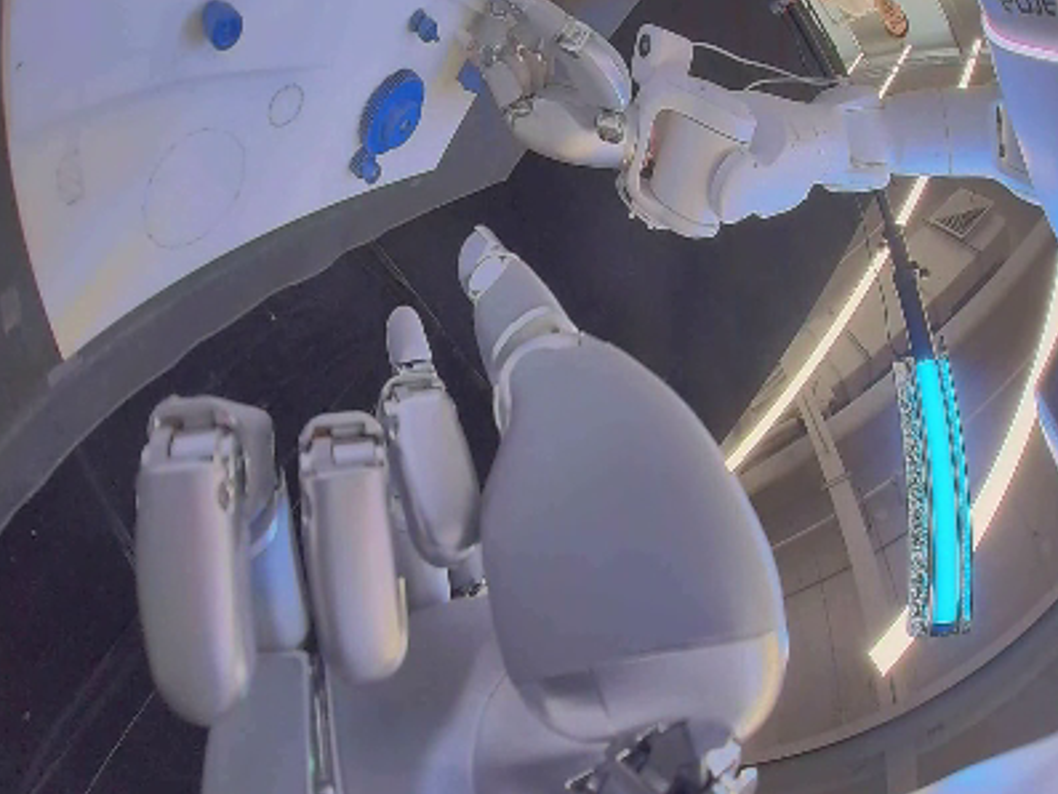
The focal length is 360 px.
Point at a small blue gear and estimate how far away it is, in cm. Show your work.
Location: (390, 113)
Opposite edges: (372, 153), (413, 72)
Size in the image = √((413 - 372)² + (153 - 72)²) = 91 px
Real size ≈ 5.9 cm
Distance = focal length × real size / size in the image = 360 × 5.9 / 91 = 23.3 cm
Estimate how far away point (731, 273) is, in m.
1.05
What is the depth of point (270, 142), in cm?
16.6
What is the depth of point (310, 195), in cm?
24.1
